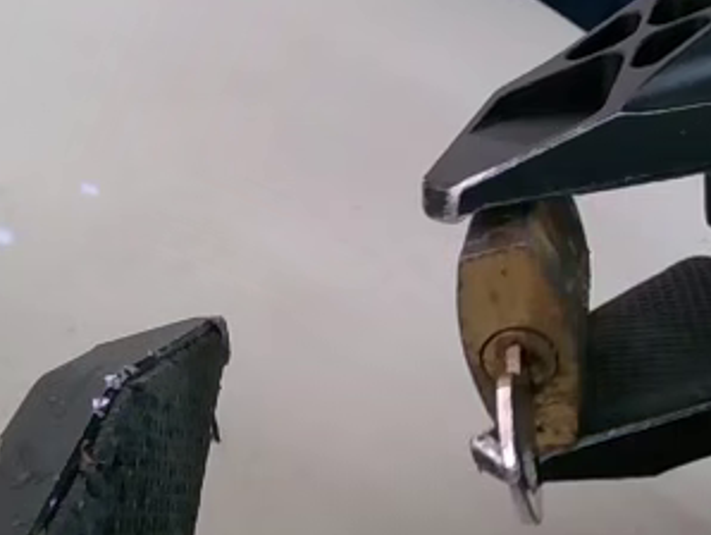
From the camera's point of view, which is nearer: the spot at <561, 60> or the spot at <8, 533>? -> spot at <8, 533>
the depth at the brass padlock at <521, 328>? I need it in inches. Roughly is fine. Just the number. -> 4
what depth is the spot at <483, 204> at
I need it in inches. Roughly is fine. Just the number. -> 4
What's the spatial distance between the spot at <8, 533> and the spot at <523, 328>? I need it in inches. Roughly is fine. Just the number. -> 2
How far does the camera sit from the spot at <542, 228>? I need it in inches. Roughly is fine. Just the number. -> 4
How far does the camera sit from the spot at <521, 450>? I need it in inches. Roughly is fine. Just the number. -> 4
